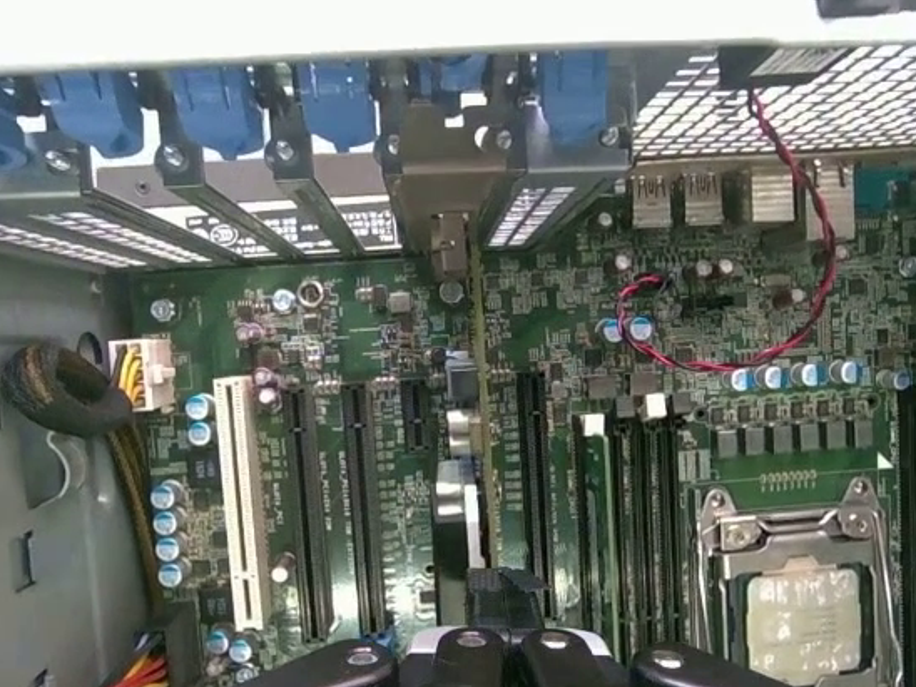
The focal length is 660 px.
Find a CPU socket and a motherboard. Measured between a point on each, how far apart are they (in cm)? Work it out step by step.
CPU socket: at (793, 579), depth ≈ 24.0 cm
Motherboard: at (717, 512), depth ≈ 24.1 cm
Offset in the image plane ≈ 3.7 cm
Depth offset = 24.1 − 24.0 = 0.1 cm
Distance = √(offset in the image plane² + depth offset²) = √(3.7² + 0.1²) = 3.7 cm
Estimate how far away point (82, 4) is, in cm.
7.8
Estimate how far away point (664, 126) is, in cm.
16.5
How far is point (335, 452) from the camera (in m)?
0.233
